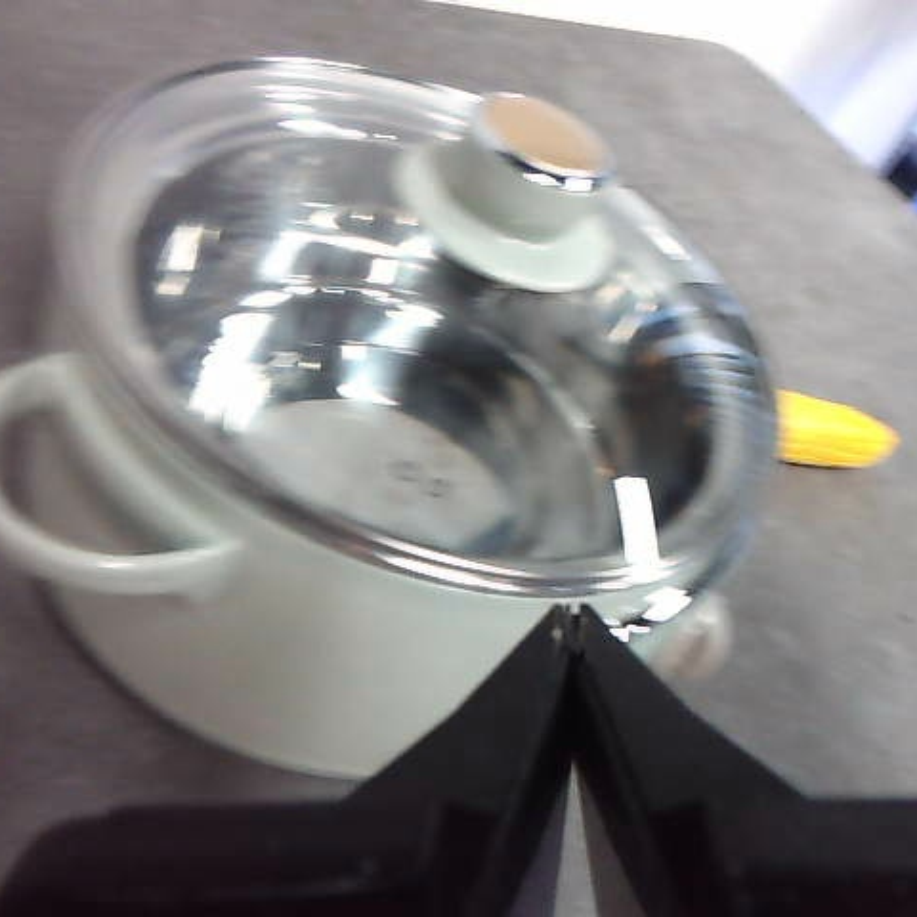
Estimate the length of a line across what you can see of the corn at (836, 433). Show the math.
Actual size ~ 4.0 cm
Endpoints: (833, 467), (839, 404)
Apparent size = sqrt((839 - 833)**2 + (467 - 404)**2) = 63 px
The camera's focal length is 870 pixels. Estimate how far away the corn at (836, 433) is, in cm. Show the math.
Depth = focal length * actual size / apparent size = 870 * 4.0 / 63 = 55.2 cm
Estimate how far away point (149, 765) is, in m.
0.28
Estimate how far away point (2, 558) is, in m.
0.31
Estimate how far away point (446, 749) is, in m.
0.09
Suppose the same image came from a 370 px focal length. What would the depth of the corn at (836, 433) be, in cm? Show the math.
Depth = focal length * actual size / apparent size = 370 * 4.0 / 63 = 23.5 cm
